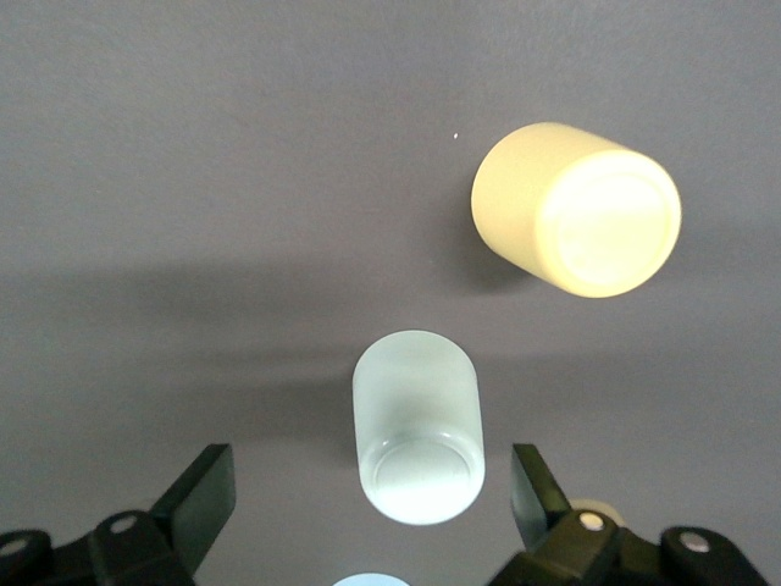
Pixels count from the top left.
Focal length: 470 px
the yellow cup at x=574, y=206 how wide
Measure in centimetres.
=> 6.0 cm.
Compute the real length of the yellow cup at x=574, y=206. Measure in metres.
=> 0.097 m.
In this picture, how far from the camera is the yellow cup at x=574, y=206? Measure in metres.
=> 0.174 m.
